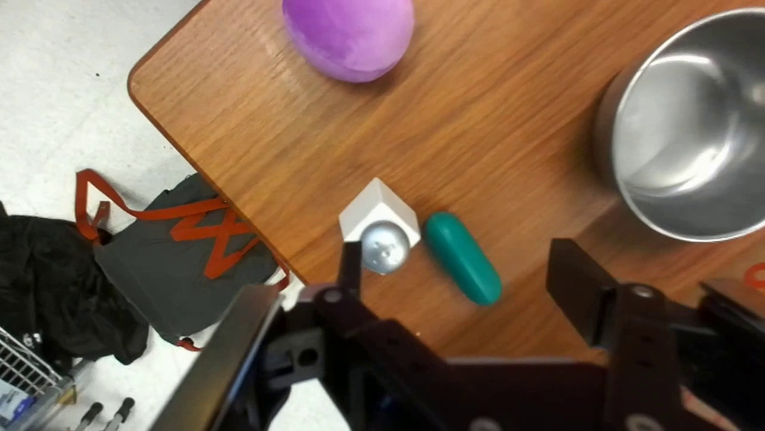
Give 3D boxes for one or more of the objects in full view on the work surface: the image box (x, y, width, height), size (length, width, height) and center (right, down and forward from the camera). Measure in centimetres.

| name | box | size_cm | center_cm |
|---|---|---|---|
| green capsule | [424, 212, 78, 93] | [6.4, 2.5, 2.4] | [4.9, 2.5, 27.2] |

